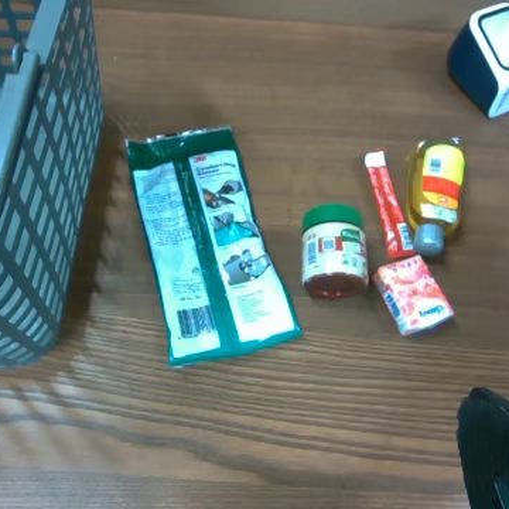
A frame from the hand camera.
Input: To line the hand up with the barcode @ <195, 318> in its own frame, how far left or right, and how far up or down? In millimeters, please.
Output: left: 26mm and down: 196mm
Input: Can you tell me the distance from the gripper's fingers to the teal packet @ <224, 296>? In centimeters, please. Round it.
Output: 39cm
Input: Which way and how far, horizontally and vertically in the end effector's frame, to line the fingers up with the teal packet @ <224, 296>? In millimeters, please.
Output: right: 4mm and down: 181mm
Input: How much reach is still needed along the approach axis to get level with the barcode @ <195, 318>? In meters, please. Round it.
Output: 0.33m
